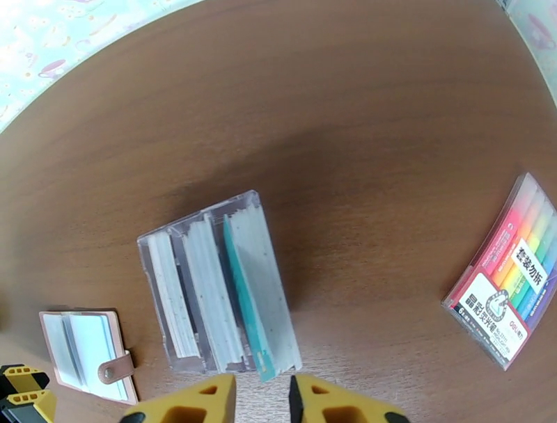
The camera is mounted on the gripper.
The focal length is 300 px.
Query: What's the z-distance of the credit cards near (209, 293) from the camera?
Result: Approx. 167 millimeters
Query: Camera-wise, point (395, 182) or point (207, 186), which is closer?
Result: Point (395, 182)
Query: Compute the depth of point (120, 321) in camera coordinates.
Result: Approx. 255 millimeters
